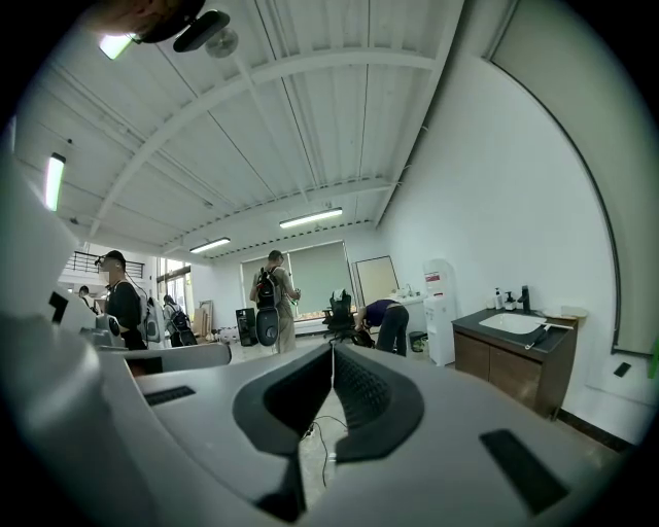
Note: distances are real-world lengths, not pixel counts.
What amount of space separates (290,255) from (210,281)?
3244mm

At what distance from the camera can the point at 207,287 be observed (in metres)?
4.74

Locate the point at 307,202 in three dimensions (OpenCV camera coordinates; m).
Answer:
(-0.439, -1.120, 2.561)

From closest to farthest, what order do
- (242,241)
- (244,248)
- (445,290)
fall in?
1. (445,290)
2. (242,241)
3. (244,248)

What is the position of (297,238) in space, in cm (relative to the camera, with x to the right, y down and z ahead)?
(-110.1, -87.2, 468.4)

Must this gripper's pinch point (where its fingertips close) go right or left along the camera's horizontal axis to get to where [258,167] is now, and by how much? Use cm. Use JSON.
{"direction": "left", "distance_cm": 99.0}

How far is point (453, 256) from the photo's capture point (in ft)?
5.01

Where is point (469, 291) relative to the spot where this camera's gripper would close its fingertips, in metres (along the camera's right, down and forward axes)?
(1.465, 0.220, 1.215)

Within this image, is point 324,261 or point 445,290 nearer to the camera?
point 445,290

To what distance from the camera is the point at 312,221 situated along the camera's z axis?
12.685 feet

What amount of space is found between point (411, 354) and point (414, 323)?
1.598 feet

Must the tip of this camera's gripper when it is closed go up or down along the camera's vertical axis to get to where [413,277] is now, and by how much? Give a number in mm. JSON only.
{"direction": "down", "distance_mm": 164}

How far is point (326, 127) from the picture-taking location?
1387mm

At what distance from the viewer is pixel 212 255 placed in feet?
15.13

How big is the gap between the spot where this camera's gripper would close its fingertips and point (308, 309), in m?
4.72

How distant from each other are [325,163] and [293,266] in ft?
10.92

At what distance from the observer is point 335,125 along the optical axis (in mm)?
1373

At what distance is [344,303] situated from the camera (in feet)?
11.83

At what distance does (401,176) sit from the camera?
2.38 m

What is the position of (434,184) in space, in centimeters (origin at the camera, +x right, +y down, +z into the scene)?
(124.7, -100.4, 156.7)

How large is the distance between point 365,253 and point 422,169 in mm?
2919

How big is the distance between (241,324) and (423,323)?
482.2cm

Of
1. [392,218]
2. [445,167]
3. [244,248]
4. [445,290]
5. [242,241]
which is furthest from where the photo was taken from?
[244,248]

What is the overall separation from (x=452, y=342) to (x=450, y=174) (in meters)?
1.91

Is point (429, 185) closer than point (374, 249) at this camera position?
Yes

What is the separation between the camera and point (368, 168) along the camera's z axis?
2.18 m
